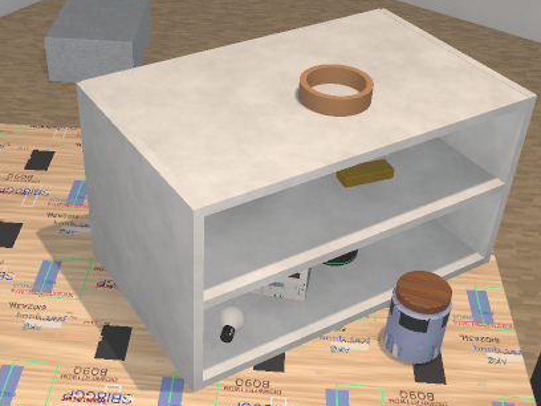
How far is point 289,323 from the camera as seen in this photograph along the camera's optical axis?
1108 mm

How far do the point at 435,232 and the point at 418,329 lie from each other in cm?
28.2

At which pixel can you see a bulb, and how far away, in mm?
(231,321), 1063 mm

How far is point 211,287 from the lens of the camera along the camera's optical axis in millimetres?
956

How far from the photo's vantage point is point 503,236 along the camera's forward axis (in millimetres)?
2757

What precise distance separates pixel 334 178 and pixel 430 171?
0.139 metres

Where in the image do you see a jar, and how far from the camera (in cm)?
(418, 316), 102.7 cm

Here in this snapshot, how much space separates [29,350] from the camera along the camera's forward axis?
105.6 centimetres

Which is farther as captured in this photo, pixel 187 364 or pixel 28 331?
pixel 28 331

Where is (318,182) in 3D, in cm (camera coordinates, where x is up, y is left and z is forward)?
(2.8, -6.7, 114.0)

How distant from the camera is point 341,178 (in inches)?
44.74

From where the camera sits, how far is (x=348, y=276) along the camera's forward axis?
1.191 m

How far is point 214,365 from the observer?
1038mm

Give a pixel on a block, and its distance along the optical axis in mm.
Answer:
(365, 173), 1136 mm

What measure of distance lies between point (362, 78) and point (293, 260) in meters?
0.250

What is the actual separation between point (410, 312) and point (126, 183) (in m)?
0.386

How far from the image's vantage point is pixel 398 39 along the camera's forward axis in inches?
47.44

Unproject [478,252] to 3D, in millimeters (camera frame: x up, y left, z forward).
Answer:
(-75, -312, 1251)
